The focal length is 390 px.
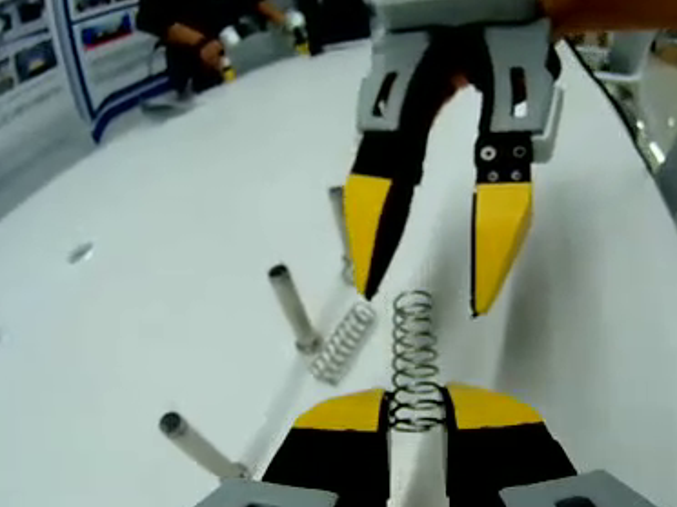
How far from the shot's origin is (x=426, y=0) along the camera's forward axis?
0.138 m

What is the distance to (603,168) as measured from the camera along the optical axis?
30.0 cm

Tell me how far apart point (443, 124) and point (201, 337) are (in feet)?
1.269

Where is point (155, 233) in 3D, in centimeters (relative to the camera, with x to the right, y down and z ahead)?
(-20.1, -1.7, 38.9)

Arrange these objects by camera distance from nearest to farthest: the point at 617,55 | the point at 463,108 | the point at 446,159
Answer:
the point at 446,159, the point at 463,108, the point at 617,55

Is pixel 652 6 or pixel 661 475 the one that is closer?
pixel 661 475

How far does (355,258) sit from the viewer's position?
0.151 meters

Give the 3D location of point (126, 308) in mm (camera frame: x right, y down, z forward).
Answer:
(-182, 50, 293)

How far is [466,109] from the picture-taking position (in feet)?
1.634

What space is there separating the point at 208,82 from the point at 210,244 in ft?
3.670

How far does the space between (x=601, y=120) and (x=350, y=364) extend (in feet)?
1.429

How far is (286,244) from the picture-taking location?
12.48 inches

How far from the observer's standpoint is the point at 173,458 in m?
0.176

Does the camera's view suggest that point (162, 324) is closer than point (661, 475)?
No

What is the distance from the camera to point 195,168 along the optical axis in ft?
1.737

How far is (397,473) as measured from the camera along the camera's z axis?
0.496 feet

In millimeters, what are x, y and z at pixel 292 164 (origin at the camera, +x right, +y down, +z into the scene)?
(-57, -105, 453)

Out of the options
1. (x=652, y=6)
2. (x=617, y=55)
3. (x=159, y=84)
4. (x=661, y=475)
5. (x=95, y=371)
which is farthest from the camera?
(x=159, y=84)

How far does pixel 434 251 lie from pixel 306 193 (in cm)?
16.4

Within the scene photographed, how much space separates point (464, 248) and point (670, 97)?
3.220m

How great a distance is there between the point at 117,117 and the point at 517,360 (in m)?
2.370

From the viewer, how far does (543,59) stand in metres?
0.128
